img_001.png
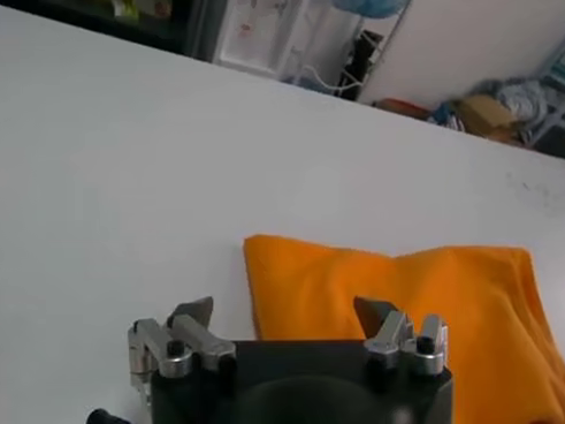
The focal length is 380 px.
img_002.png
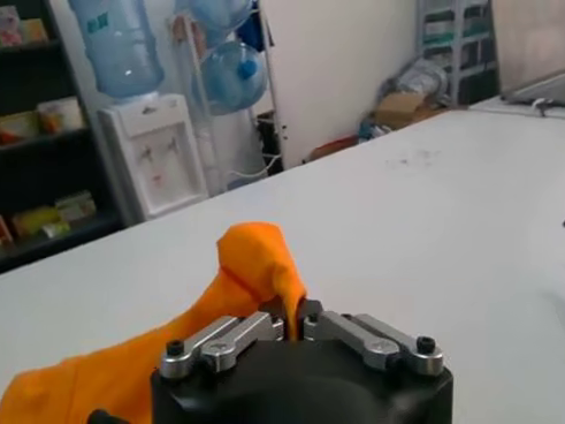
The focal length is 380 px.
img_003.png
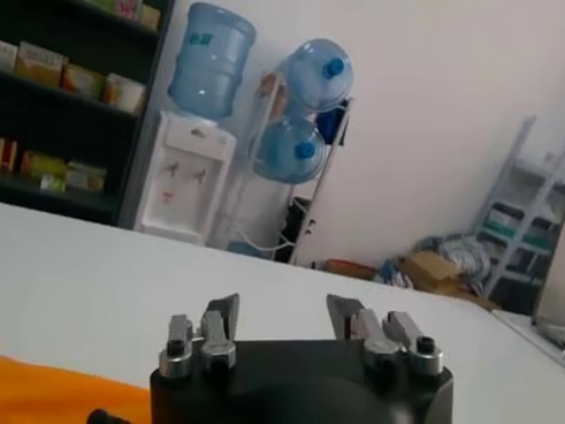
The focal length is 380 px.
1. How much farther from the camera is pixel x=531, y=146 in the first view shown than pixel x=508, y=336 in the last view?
170 cm
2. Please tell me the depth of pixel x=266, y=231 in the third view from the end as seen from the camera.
32 cm
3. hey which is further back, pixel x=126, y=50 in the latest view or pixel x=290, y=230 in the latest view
pixel x=290, y=230 in the latest view
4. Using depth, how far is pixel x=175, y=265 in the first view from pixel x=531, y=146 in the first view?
271 cm
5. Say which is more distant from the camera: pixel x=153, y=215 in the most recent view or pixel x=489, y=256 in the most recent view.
pixel x=489, y=256 in the most recent view
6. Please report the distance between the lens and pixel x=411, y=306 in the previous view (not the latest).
35 cm
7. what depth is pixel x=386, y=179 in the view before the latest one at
62 cm
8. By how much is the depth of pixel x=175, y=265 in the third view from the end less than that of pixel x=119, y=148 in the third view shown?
139 cm
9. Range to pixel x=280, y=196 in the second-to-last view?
63 cm
